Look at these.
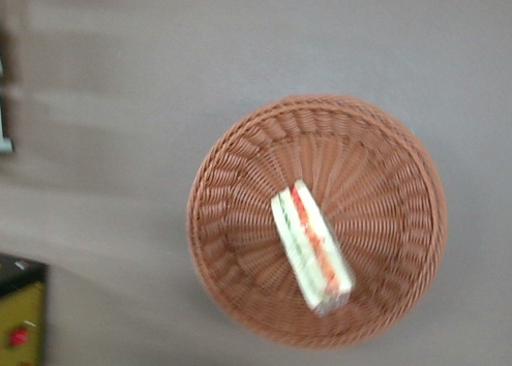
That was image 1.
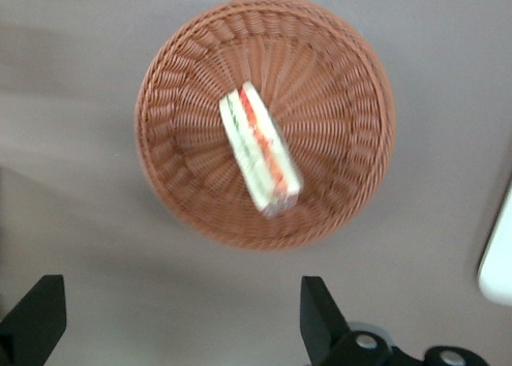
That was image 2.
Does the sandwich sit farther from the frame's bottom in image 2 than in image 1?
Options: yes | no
yes
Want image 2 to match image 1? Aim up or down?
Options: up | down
up
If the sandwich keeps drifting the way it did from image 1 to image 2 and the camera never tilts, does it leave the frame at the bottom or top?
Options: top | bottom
top
